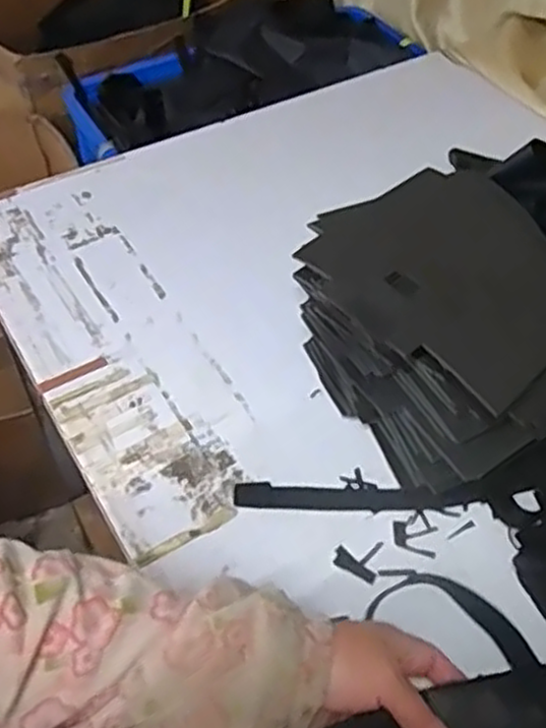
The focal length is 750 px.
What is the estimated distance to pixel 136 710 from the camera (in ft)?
1.336

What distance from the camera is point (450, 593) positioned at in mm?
561

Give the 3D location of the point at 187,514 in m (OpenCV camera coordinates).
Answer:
(-0.067, 0.118, 0.608)

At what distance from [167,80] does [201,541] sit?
879 mm

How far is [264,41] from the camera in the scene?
3.901ft

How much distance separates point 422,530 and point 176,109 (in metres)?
0.807

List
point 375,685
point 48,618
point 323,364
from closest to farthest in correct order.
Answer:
point 48,618 → point 375,685 → point 323,364

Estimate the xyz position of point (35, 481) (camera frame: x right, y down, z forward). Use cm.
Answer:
(-36.5, 17.9, 120.1)

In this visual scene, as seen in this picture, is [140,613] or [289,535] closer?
[140,613]

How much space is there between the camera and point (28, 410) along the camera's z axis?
1141 millimetres

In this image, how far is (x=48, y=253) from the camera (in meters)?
0.774

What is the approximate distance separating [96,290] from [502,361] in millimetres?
398

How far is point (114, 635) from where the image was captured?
40.8cm

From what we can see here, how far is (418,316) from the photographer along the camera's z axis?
57.2 centimetres

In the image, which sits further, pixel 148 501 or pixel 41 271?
pixel 41 271

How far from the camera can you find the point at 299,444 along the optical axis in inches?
25.46

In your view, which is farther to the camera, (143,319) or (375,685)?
(143,319)

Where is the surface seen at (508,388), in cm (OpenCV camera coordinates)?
(17.9, 1.9, 56.6)

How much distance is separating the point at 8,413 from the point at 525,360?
0.813 meters

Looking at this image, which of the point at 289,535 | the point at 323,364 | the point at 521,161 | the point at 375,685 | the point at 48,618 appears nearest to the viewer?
the point at 48,618

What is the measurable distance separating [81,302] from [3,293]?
79mm

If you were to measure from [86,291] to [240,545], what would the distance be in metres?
0.305

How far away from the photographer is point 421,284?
0.593m
